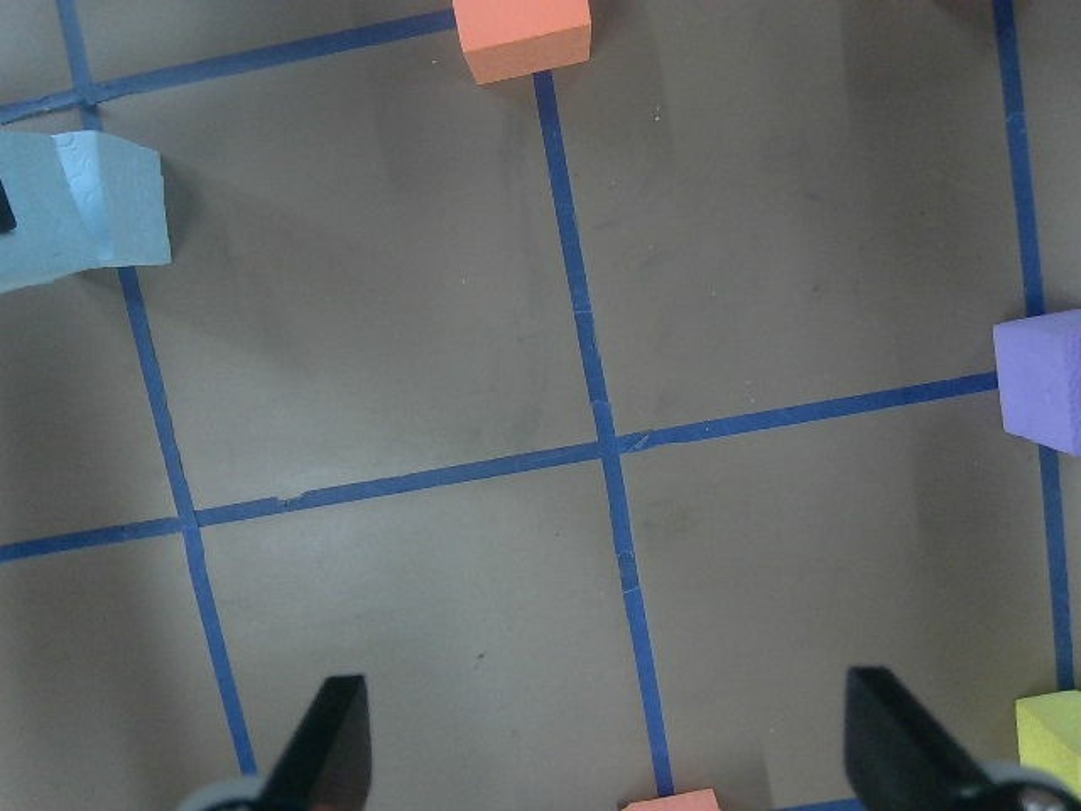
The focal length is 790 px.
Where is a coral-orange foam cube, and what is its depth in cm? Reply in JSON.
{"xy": [512, 38], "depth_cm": 35.1}
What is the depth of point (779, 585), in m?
0.44
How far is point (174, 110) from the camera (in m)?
0.42
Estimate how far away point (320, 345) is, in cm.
43.3
